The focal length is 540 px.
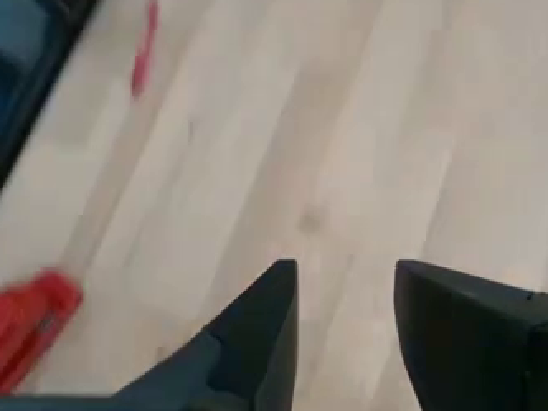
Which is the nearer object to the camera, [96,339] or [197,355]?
[197,355]

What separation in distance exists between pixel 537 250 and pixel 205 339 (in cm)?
39.8

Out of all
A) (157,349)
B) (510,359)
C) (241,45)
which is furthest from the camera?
(241,45)

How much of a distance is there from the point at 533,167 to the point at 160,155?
29.8cm

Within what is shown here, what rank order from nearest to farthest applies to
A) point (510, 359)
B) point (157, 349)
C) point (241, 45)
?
point (510, 359)
point (157, 349)
point (241, 45)

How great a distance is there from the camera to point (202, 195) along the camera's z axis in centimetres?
42.7

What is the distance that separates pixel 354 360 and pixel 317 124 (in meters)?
0.185

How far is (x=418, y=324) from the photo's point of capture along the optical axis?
8.9 cm

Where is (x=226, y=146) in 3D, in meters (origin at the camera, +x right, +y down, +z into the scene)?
(-0.038, -0.048, 0.434)

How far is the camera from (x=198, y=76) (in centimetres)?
44.9

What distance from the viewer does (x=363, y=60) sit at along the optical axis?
0.446 m

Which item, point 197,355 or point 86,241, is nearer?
point 197,355

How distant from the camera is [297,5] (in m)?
0.460

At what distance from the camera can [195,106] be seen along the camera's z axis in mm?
443

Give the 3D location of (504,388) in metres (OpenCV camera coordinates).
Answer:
(0.027, 0.022, 0.063)

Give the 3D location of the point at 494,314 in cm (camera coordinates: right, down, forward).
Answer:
(2.8, 1.4, 6.8)

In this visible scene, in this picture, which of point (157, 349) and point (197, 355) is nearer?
point (197, 355)

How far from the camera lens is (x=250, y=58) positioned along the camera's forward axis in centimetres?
45.1

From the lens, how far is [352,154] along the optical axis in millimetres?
429

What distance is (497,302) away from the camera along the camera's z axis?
0.236ft

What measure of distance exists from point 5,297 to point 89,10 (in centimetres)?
25.2

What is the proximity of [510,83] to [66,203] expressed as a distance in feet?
1.226

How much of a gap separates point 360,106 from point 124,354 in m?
0.266
